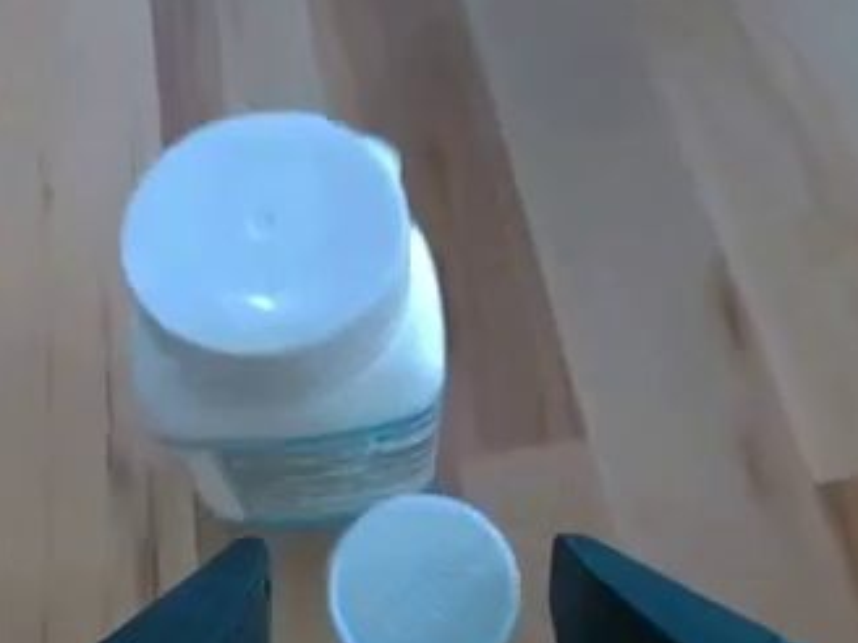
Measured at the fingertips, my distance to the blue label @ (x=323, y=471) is 41 mm.
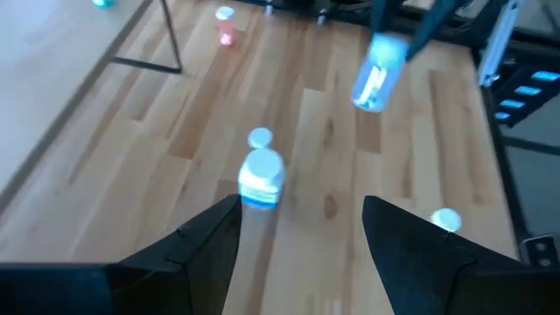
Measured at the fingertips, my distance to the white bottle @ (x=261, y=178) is 190 mm.
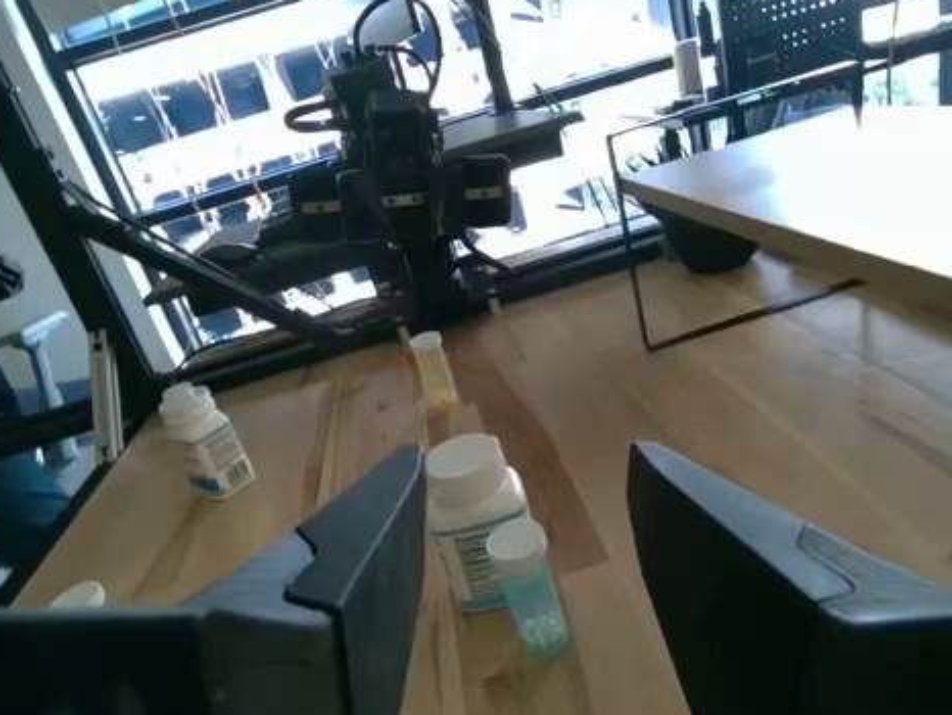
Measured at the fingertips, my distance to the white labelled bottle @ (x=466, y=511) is 210 mm.
